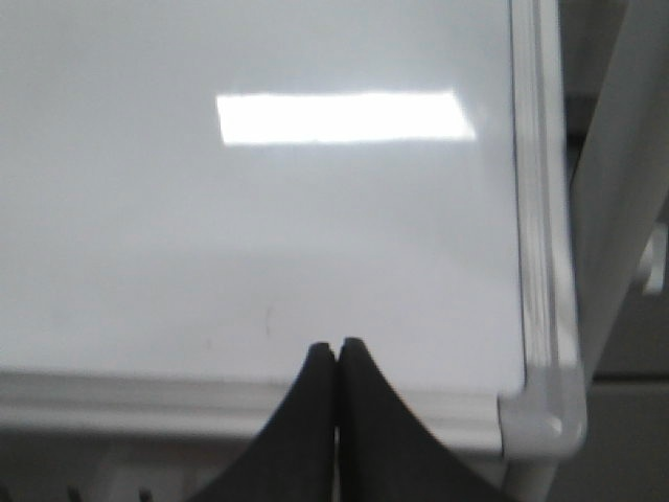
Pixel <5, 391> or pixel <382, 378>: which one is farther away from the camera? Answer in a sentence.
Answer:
The more distant is pixel <5, 391>.
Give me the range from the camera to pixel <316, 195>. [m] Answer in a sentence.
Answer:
I'd say 0.209 m.
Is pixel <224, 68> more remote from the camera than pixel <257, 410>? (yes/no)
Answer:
yes
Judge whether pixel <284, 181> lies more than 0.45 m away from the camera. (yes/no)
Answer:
no
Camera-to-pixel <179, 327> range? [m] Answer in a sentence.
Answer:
It's about 0.192 m away.
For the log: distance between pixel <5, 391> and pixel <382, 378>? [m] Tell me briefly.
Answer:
Around 0.153 m, point to point.
